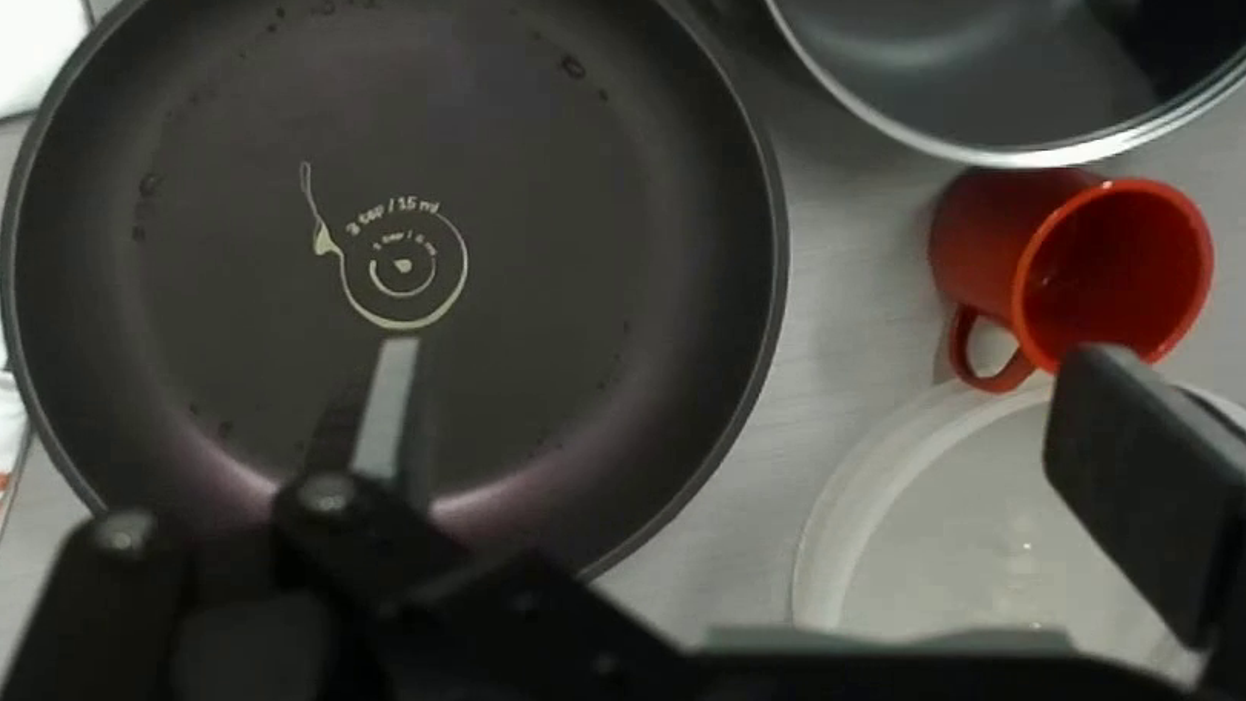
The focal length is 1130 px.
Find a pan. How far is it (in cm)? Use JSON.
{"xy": [392, 132], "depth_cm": 48.1}
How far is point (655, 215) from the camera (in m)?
0.50
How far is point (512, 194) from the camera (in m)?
0.49
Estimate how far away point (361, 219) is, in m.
0.49
